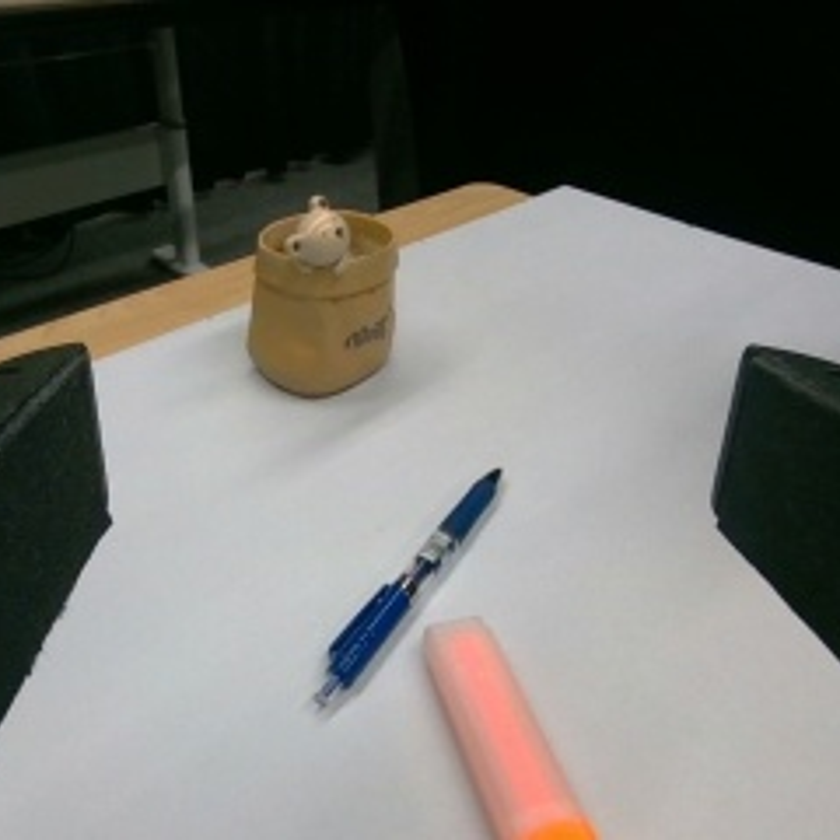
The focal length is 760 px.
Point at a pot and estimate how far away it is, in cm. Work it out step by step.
Pixel: (323, 302)
Edges: (254, 292), (393, 303)
Size in the image = √((393 − 254)² + (303 − 292)²) = 139 px
True size ≈ 7.6 cm
Distance = focal length × true size / size in the image = 760 × 7.6 / 139 = 41.6 cm
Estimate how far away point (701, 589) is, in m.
0.314
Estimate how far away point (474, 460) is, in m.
0.382
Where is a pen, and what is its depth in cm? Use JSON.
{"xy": [414, 586], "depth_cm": 30.2}
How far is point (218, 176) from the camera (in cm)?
252.8
